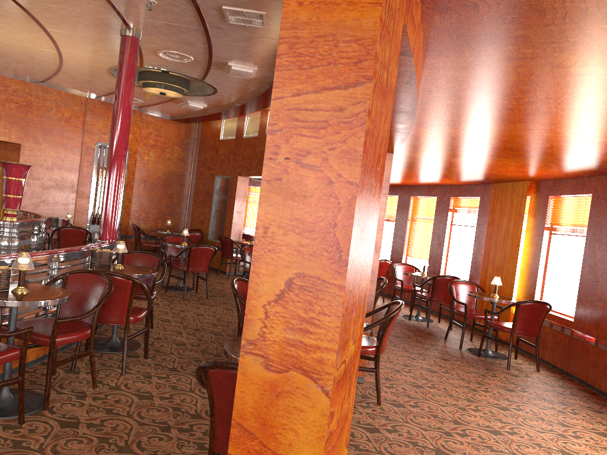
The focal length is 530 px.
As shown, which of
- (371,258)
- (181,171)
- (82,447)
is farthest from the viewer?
(181,171)

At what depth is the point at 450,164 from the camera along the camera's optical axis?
635cm

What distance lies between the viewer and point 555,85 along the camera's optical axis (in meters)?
2.73

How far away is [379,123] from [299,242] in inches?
16.2

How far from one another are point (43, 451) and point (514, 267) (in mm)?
6090

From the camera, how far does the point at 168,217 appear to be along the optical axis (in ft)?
39.3

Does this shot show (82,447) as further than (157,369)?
No

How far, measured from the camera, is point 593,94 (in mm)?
2810

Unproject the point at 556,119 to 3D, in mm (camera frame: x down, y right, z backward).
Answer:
(-759, 1674, -3472)

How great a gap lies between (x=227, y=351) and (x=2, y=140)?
8540mm

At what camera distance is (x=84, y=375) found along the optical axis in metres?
3.99

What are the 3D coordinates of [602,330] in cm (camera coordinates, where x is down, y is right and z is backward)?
(98, 305, -537)

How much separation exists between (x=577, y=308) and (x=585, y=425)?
1.86 m

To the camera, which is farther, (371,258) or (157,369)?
(157,369)

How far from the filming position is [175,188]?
12.0 m

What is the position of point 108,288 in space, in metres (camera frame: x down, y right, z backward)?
(0.38, -1.38, -3.71)

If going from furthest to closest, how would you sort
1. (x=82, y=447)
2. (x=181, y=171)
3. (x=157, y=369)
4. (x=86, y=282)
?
1. (x=181, y=171)
2. (x=157, y=369)
3. (x=86, y=282)
4. (x=82, y=447)

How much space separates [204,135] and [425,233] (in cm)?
557

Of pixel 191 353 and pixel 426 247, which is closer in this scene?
pixel 191 353

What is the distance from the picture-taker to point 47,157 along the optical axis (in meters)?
9.74

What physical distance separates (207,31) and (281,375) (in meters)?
4.92

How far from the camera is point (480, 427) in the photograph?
3951 mm

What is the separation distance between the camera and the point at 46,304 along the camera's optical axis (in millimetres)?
3131
